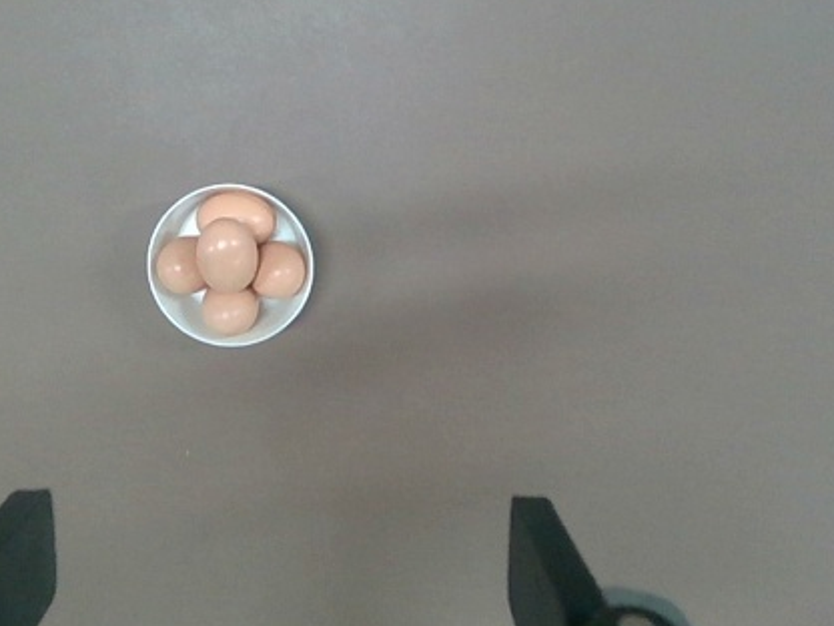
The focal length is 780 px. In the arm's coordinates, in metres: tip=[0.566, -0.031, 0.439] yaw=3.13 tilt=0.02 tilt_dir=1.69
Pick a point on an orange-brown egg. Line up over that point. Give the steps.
Orange-brown egg: at (283, 269)
Where the gripper would land: (319, 232)
Offset right in the image: about -0.025 m
Offset up in the image: about -0.020 m
Image right, in the arm's axes = (cos(yaw), sin(yaw)) = (cos(3.13), sin(3.13)) = (-1.000, 0.012)
Image up, in the arm's axes = (-sin(yaw), cos(yaw)) = (-0.012, -1.000)
Move = offset right * image right + offset up * image up = -0.025 * (-1.000, 0.012) + (-0.020) * (-0.012, -1.000) = (0.025, 0.020) m
Goal = tip + move = (0.566, -0.031) + (0.025, 0.020) = (0.591, -0.011) m
Distance to move = sqrt(0.025^2 + 0.020^2) = 0.032 m
Lined up already (within 0.02 m)? 0.032 >= 0.02, so no
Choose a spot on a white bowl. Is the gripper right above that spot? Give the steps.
White bowl: at (177, 223)
Where the gripper would land: (319, 232)
Offset right in the image: about -0.106 m
Offset up in the image: about 0.010 m
Image right, in the arm's axes = (cos(yaw), sin(yaw)) = (cos(3.13), sin(3.13)) = (-1.000, 0.012)
Image up, in the arm's axes = (-sin(yaw), cos(yaw)) = (-0.012, -1.000)
Move = offset right * image right + offset up * image up = -0.106 * (-1.000, 0.012) + 0.010 * (-0.012, -1.000) = (0.106, -0.011) m
Goal = tip + move = (0.566, -0.031) + (0.106, -0.011) = (0.672, -0.042) m
Distance to move = sqrt(0.106^2 + (-0.011)^2) = 0.107 m
Lined up (within 0.02 m)? 0.107 >= 0.02, so no
